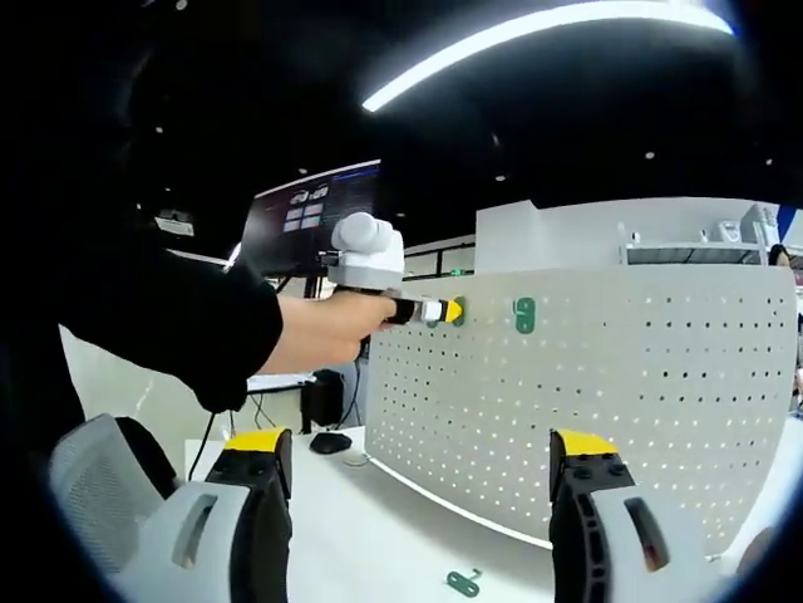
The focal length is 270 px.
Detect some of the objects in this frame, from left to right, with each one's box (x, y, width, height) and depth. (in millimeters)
- large black monitor: [241, 160, 139, 116], 768 mm
- black computer mouse: [310, 432, 43, 23], 518 mm
- green number: [513, 298, 23, 36], 311 mm

